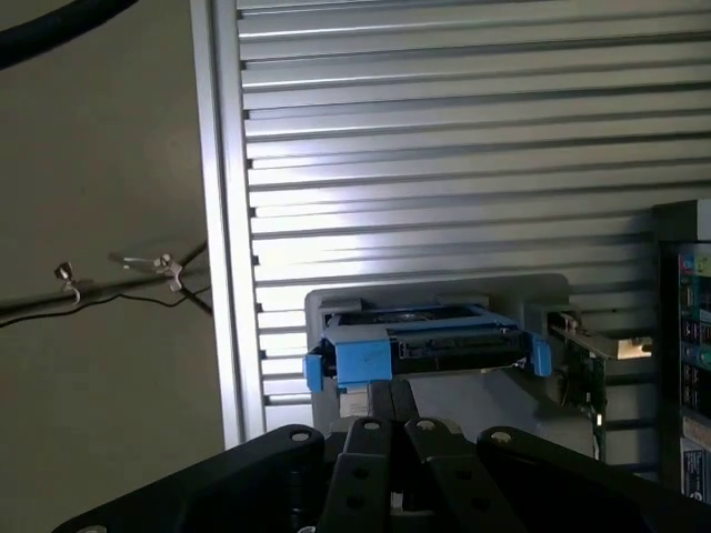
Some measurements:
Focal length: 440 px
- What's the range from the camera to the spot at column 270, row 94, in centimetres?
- 35.9 centimetres
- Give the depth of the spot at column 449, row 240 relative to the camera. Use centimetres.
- 36.3 centimetres
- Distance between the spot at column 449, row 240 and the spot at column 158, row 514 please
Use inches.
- 12.5 inches
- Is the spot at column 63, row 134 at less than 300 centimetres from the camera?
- Yep
